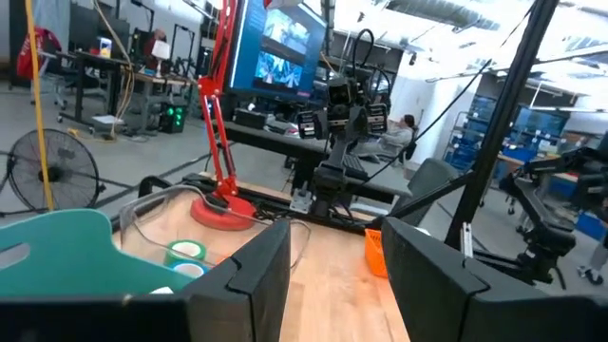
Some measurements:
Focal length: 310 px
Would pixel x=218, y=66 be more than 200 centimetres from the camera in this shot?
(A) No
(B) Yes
(A) No
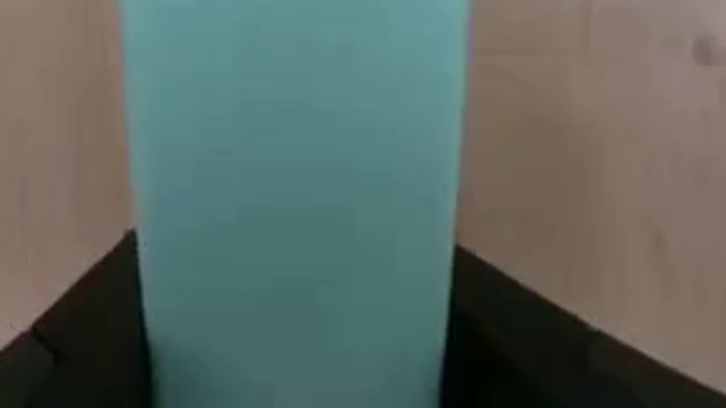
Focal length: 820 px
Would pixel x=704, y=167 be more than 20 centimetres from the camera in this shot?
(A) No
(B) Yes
(A) No
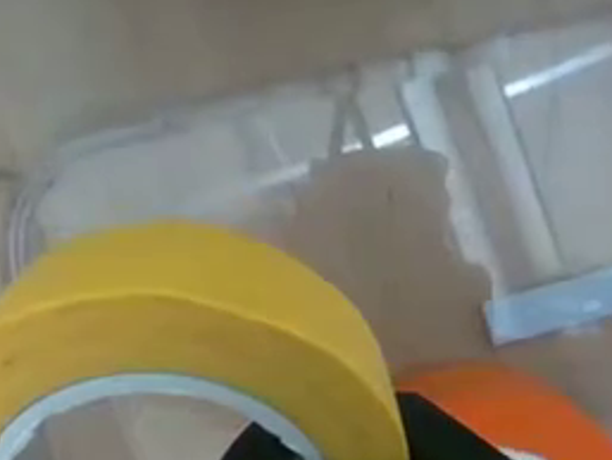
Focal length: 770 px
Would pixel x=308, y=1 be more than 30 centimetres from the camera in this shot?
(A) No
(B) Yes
(A) No
